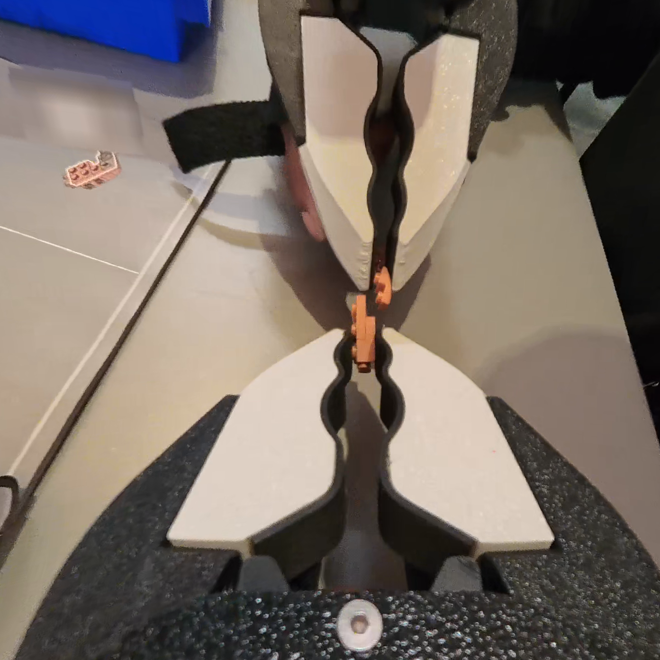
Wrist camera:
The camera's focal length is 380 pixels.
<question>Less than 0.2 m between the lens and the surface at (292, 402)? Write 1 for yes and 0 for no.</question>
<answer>1</answer>
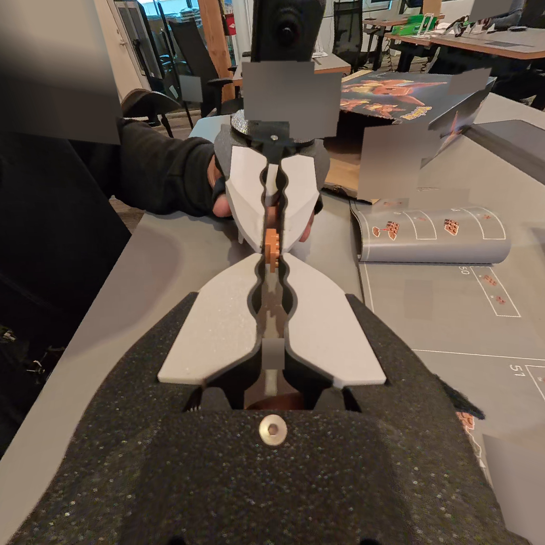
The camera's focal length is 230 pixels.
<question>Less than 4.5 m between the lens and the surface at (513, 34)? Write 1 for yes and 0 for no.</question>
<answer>1</answer>
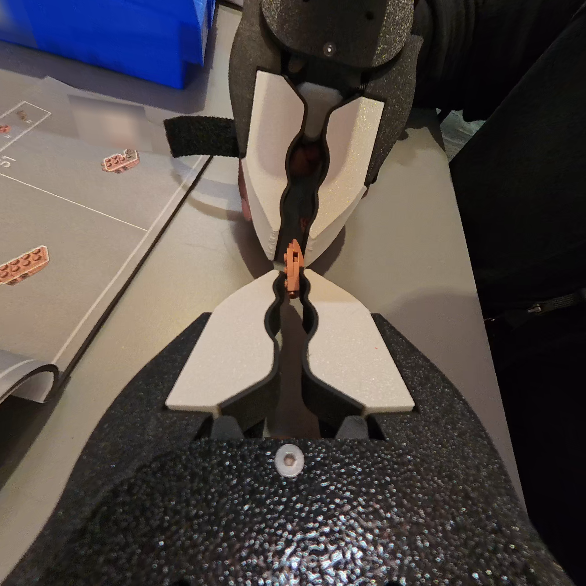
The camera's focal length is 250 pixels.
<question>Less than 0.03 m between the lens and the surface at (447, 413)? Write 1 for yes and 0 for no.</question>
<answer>0</answer>
